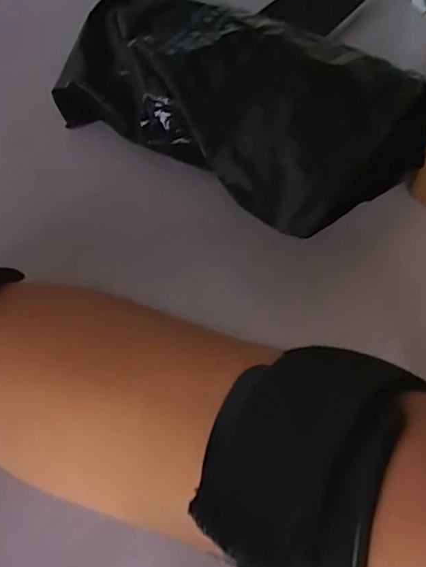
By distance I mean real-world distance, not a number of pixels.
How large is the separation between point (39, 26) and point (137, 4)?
0.892ft

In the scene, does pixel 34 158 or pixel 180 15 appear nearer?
pixel 180 15

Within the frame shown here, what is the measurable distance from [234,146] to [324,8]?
27.3cm

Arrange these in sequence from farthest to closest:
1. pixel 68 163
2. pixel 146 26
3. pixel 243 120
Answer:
pixel 68 163
pixel 146 26
pixel 243 120

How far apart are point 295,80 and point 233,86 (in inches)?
1.66

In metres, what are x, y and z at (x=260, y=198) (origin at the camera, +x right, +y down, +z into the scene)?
(0.027, -0.048, 0.280)

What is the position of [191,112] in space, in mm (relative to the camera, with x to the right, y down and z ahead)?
(-14, -109, 318)

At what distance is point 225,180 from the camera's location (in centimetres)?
29.0

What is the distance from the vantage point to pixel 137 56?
1.116ft

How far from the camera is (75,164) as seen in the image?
0.460m

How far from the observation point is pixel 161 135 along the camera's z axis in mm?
335

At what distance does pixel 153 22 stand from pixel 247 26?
70mm

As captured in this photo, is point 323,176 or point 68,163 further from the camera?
point 68,163

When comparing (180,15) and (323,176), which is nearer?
(323,176)

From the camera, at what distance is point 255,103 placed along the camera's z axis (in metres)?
0.306

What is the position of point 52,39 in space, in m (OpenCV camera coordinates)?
(-0.198, -0.300, 0.609)

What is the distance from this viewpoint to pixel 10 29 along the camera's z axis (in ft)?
1.982

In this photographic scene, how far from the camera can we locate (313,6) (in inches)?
18.72

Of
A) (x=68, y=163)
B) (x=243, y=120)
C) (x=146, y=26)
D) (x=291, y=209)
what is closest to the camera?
(x=291, y=209)

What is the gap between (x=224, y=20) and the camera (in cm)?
33.5

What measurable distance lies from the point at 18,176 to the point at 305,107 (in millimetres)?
327

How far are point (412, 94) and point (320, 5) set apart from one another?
0.772 feet

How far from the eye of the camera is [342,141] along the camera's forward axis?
0.281m
